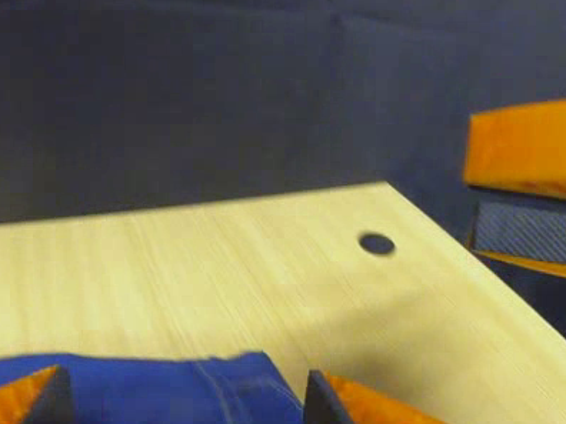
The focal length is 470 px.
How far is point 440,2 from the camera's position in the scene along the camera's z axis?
432 mm

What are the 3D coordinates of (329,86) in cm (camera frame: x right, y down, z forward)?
(5.5, -15.7, 49.1)

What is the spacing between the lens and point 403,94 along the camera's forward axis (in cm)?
51.8

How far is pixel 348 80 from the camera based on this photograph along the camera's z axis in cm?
49.0

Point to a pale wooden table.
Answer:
(136, 267)

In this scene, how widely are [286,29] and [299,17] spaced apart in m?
0.019

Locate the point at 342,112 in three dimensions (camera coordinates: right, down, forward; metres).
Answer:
(0.072, -0.131, 0.521)

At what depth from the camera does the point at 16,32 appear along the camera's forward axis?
0.308 meters

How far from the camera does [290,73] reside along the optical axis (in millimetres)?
469

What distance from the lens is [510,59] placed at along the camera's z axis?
19.70 inches

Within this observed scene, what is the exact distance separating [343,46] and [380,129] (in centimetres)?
14.0

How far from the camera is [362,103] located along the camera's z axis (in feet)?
1.698

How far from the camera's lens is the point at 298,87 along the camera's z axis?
19.06 inches
